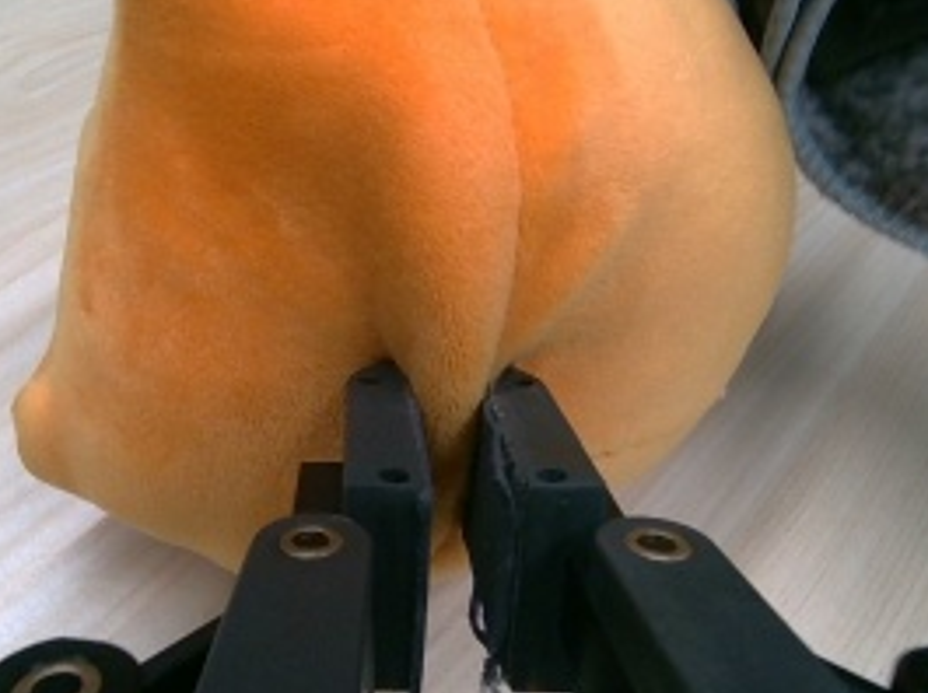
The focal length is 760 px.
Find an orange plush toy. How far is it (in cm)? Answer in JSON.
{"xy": [439, 169], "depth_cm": 8.4}
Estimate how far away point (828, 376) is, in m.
0.216
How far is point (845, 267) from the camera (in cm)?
24.5
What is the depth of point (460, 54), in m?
0.085
